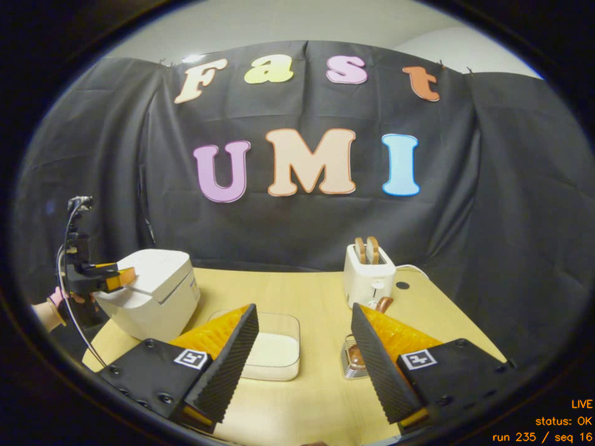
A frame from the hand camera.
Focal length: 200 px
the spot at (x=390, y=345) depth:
7.8 cm
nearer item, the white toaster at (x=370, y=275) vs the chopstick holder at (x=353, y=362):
the chopstick holder
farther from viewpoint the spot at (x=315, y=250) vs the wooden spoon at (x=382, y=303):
the spot at (x=315, y=250)
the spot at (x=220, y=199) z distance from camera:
84.5 cm
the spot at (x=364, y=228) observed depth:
82.3 cm
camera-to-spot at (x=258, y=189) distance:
82.0 cm
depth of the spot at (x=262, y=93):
70.1 cm
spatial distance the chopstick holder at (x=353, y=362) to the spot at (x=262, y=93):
108.3 cm
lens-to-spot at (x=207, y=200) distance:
84.6 cm
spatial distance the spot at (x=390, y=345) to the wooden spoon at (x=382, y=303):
30.7 cm
